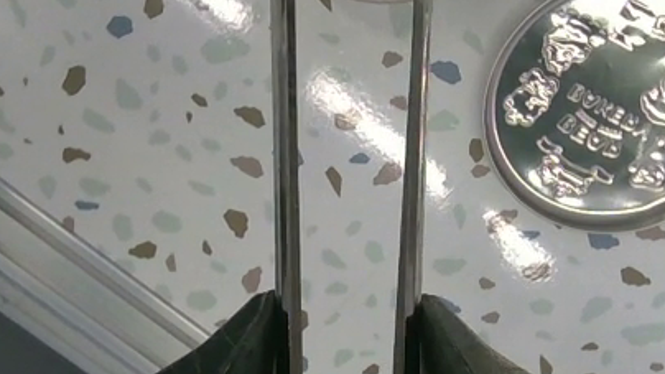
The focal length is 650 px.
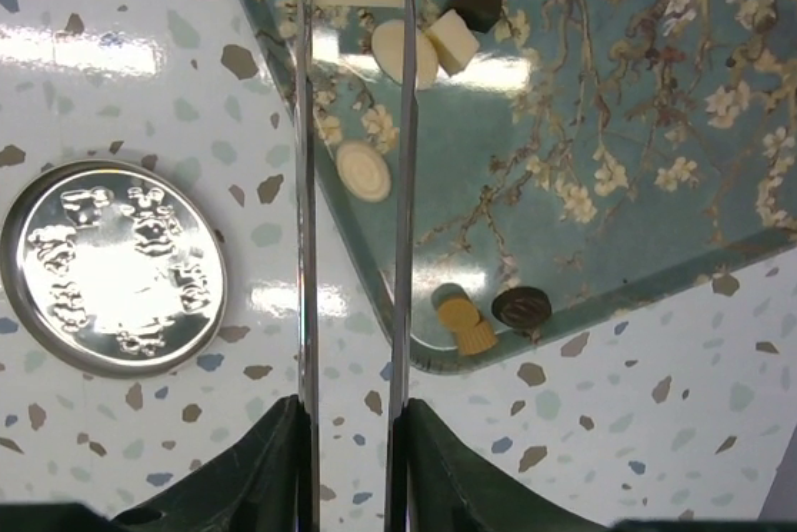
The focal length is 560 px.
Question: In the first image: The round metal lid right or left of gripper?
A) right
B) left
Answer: A)

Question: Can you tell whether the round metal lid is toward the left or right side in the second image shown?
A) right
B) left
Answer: B)

